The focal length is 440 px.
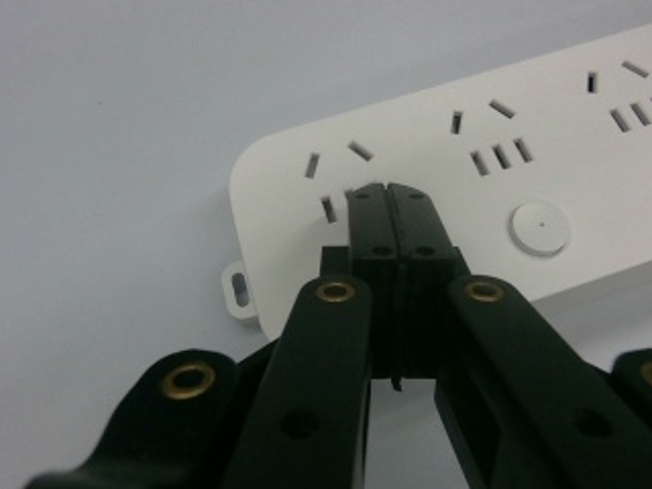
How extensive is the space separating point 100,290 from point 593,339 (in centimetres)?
15.6

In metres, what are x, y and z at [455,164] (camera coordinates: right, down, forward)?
(0.035, -0.022, 0.119)

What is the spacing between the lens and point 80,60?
19.4 centimetres

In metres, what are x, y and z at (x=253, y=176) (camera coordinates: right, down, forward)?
(-0.020, -0.019, 0.124)

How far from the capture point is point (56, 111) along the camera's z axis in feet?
0.604

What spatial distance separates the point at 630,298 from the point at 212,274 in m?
0.132

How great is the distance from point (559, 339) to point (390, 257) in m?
0.031

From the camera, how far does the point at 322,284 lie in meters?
0.078

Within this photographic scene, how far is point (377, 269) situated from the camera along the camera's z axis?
0.081 m

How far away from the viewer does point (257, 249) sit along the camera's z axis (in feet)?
0.377

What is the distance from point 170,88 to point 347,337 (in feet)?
0.504

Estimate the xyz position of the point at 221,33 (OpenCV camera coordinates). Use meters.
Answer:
(-0.044, -0.090, 0.191)

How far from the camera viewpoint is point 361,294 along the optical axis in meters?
0.075

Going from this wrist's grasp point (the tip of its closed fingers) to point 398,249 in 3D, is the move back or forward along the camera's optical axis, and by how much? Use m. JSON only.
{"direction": "back", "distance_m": 0.027}

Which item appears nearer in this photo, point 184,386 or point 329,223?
point 184,386

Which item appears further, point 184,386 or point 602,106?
point 602,106

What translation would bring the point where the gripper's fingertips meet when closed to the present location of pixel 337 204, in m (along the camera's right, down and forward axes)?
(-0.014, -0.013, 0.007)

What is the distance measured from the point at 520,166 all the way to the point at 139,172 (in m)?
0.132

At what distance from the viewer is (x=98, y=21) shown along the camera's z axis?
0.663ft

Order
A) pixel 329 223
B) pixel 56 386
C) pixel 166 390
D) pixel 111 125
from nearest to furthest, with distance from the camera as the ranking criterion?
pixel 166 390, pixel 329 223, pixel 56 386, pixel 111 125

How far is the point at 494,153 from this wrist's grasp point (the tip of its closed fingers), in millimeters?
40

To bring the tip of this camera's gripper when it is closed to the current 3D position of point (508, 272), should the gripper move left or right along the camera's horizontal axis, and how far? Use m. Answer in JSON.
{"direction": "right", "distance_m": 0.028}

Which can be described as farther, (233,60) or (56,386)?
(233,60)

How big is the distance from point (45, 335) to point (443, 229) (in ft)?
0.431

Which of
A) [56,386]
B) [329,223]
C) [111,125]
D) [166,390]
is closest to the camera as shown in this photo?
[166,390]

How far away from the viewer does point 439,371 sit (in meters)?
0.082

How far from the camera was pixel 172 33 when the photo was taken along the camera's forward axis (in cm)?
19.4
